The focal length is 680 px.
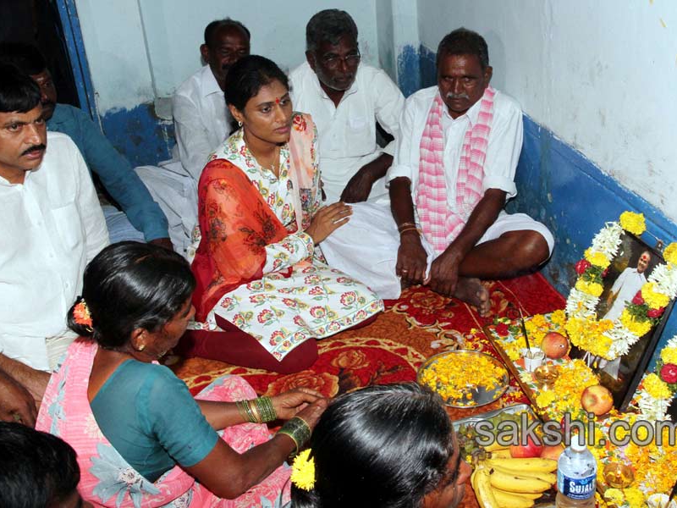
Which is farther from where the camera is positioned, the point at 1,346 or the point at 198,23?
the point at 198,23

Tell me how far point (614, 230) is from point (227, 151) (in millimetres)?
2133

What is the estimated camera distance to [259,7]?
6.71 meters

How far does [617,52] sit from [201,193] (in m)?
2.28

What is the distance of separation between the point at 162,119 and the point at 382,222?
328 cm

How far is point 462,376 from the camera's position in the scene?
135 inches

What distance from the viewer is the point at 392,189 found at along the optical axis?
15.3ft

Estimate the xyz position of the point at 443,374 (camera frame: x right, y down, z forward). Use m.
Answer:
(0.54, 0.62, 3.47)

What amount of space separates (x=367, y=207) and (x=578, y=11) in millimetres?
1880

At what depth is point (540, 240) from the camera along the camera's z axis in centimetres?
412

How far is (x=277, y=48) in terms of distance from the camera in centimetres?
692

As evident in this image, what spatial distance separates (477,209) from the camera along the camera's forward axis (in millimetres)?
4240

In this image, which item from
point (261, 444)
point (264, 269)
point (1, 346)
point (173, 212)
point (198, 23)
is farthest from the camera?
point (198, 23)

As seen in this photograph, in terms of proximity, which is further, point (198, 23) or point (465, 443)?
point (198, 23)

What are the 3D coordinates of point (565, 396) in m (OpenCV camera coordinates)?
(1.02, 0.64, 3.04)

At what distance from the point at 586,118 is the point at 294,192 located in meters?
1.75

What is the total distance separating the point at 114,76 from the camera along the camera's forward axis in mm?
6626

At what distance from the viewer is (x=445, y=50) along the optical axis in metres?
4.10

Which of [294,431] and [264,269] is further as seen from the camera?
[264,269]

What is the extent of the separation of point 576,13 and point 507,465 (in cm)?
239

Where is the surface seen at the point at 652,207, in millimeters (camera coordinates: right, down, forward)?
(1450, -217, 3105)

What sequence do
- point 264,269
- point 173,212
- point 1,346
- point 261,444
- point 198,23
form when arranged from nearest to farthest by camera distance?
point 261,444
point 1,346
point 264,269
point 173,212
point 198,23

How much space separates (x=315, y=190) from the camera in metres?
4.56
